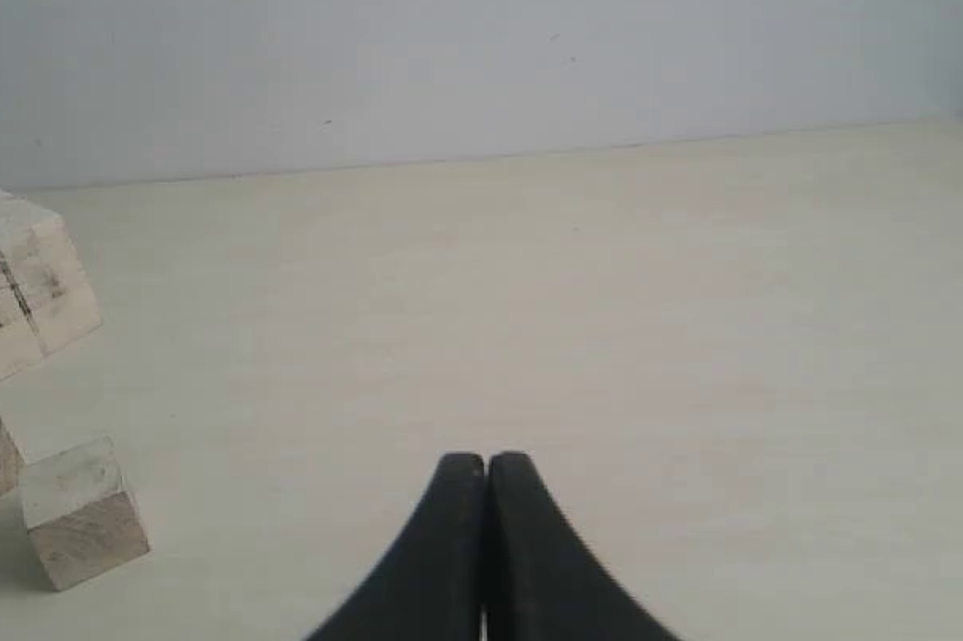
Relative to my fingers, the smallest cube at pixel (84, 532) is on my left.
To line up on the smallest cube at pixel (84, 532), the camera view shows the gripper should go down.
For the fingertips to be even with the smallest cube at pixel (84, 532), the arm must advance 6.7 inches.
